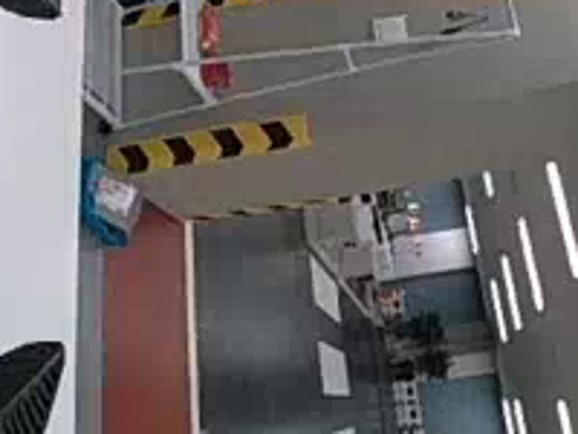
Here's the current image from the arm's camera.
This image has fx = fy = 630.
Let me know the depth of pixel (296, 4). approximately 97.7 in
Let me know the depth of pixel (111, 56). approximately 97.0 in
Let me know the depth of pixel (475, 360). approximately 539.8 in
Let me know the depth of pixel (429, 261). approximately 526.0 in
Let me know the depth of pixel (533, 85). approximately 85.1 in
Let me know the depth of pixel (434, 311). approximately 534.6 in
